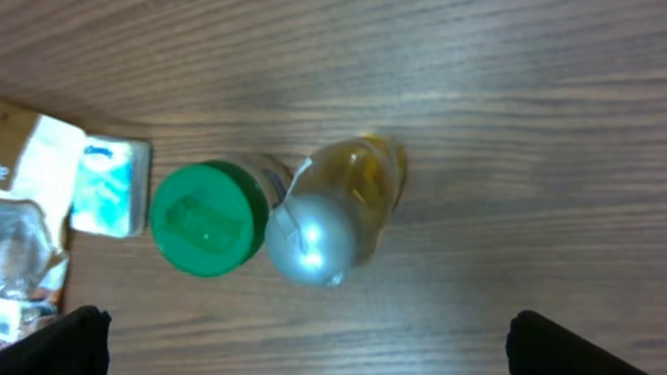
**Question:** Depth to the spot at (440,292), please.
**Answer:** 29.2 cm

**Question:** camera to the spot at (316,271) distance pls
**Answer:** 13.6 cm

**Question:** What's the depth to the spot at (506,227)?
**Answer:** 27.7 cm

**Question:** Please compute the straight-line distance between the spot at (563,296) and the spot at (440,292).
**Answer:** 7.7 cm

